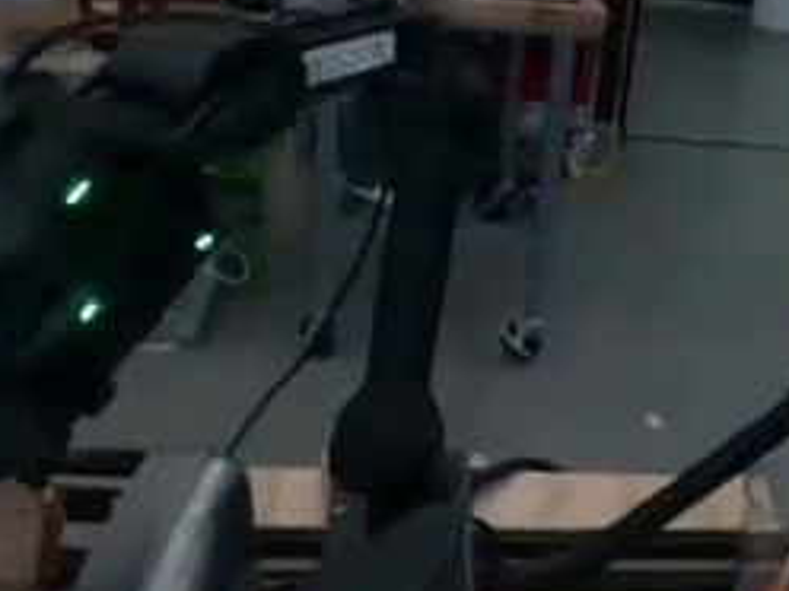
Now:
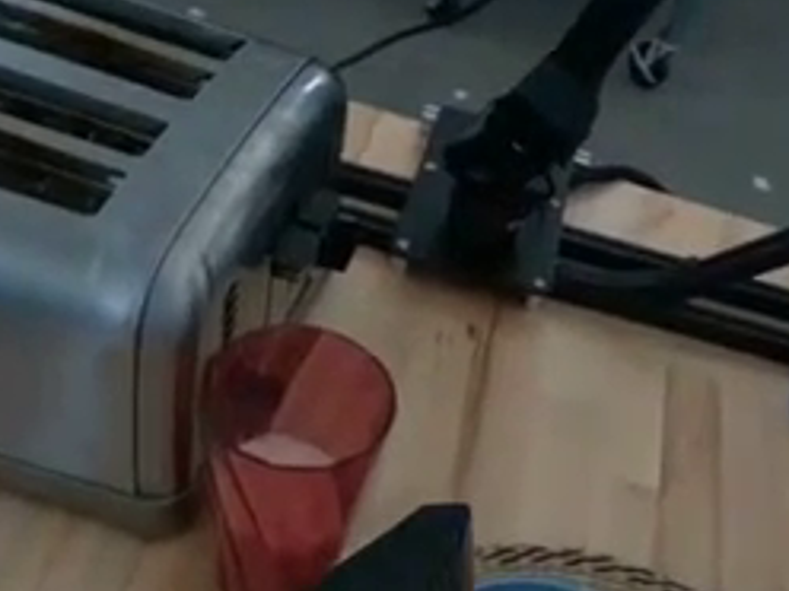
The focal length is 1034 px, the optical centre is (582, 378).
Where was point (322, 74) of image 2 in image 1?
[221, 462]
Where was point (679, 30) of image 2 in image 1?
[539, 304]
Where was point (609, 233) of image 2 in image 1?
[516, 525]
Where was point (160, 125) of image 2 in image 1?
[82, 553]
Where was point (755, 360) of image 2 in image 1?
out of view
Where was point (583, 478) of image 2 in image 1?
out of view
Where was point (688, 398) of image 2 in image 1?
out of view
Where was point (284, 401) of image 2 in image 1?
out of view
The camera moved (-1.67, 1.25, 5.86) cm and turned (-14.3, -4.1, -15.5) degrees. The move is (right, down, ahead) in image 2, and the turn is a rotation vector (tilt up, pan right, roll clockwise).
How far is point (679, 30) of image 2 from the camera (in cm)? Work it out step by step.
Same point in image 1: (539, 304)
Lens distortion: small
Corrected for the turn = (539, 304) rotated by (14.3, 4.1, 15.5) degrees = (671, 38)
Disparity in x = 671 - 679 = -8 px, too small to triangulate
Depth by eye: about 308.0 cm
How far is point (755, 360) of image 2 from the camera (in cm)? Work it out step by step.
Same point in image 1: out of view, so can't triangulate
Depth by eye: about 84.7 cm
